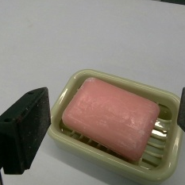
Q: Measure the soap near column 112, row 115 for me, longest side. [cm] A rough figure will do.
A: It measures roughly 7 centimetres.
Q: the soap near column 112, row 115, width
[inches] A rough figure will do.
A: Approximately 2 inches.
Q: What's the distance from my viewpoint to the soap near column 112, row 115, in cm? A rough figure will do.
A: Estimated at 15 centimetres.
